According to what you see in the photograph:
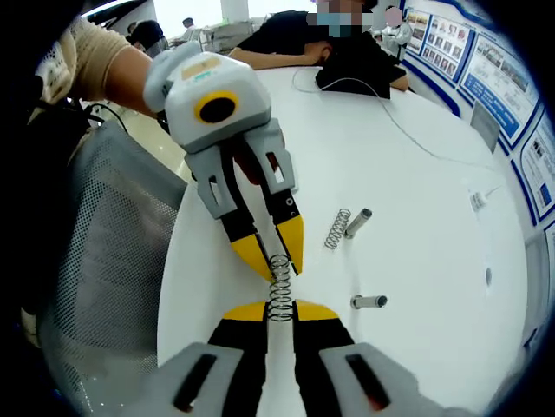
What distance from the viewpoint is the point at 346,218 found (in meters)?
0.23

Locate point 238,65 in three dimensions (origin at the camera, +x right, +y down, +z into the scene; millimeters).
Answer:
(-24, -84, 76)

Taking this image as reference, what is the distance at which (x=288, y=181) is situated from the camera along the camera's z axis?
138 millimetres

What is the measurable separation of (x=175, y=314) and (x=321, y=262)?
0.19 meters

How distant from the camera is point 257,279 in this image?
19.3 cm

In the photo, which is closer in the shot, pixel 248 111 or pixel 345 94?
pixel 248 111

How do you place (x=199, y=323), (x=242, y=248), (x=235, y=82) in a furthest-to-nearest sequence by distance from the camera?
(x=199, y=323)
(x=242, y=248)
(x=235, y=82)

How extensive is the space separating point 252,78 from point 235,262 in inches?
7.14

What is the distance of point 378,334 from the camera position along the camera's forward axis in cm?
16.1

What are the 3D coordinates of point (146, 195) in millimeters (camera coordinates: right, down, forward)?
(-190, -27, 208)

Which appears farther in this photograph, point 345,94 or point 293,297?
point 345,94

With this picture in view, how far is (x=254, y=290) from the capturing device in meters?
0.19

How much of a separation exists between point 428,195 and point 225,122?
332 mm

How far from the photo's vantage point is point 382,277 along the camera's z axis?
0.19m

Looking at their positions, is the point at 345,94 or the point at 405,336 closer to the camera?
the point at 405,336

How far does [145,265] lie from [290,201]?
0.22 m

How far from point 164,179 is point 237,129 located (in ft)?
0.53

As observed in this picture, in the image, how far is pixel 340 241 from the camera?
0.698 feet

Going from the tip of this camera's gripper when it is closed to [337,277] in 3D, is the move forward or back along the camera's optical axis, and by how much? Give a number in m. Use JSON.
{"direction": "forward", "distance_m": 0.068}

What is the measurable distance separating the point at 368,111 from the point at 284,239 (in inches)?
15.42

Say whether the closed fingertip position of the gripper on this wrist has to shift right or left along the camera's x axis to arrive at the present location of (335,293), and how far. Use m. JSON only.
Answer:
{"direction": "right", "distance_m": 0.057}

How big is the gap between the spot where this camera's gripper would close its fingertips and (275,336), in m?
0.08

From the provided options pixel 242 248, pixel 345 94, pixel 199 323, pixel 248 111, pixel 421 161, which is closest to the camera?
pixel 248 111

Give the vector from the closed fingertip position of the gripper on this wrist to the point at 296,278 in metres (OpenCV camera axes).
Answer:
(0.013, 0.009, 0.068)

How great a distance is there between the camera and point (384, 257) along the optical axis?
203 mm

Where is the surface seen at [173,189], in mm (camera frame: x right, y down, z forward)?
(-160, -36, 236)

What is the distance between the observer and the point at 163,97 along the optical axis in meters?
0.09
